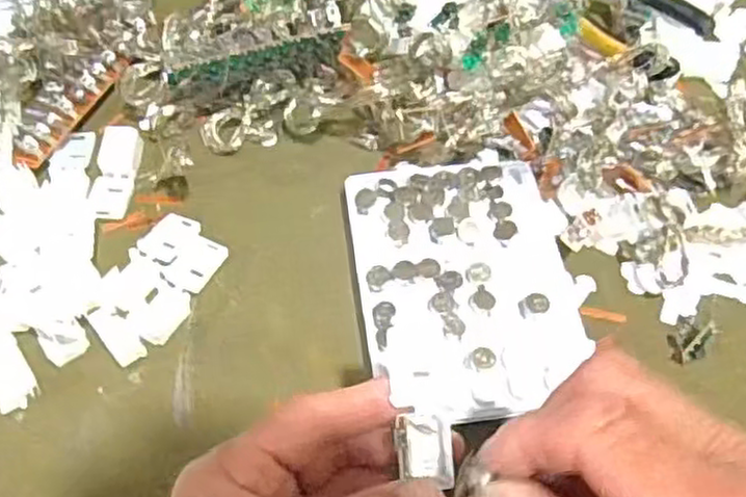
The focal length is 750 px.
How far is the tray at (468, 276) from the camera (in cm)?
35.2
